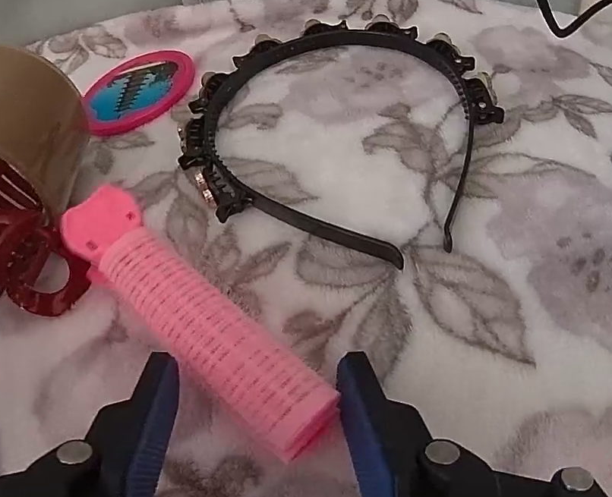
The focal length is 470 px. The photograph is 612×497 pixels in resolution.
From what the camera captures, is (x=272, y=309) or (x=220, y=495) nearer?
(x=220, y=495)

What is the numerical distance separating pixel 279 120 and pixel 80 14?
206 millimetres

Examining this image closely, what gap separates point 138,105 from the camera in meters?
0.225

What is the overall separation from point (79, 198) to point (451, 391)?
0.174 meters

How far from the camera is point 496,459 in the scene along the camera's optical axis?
0.107m

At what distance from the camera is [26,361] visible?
5.83 inches

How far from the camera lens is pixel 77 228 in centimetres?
14.2

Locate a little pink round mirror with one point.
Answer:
(140, 93)

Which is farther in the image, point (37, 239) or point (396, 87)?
point (396, 87)

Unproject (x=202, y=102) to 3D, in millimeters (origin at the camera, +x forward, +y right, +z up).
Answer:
(203, -47, 67)

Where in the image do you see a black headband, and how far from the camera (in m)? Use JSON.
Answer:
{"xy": [330, 40], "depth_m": 0.222}

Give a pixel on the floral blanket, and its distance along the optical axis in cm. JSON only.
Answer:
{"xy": [585, 239], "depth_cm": 13.8}

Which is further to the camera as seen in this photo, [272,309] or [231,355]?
[272,309]

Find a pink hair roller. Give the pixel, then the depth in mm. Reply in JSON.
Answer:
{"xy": [215, 338], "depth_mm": 119}

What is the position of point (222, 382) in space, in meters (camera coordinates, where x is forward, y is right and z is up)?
(0.115, -0.021, -0.034)

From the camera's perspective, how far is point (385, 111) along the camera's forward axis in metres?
0.189

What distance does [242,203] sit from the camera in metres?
0.169

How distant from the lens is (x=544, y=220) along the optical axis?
5.72 inches

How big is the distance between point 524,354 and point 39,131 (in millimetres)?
183

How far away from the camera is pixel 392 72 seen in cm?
20.5

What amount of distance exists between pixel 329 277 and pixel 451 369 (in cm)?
4.8
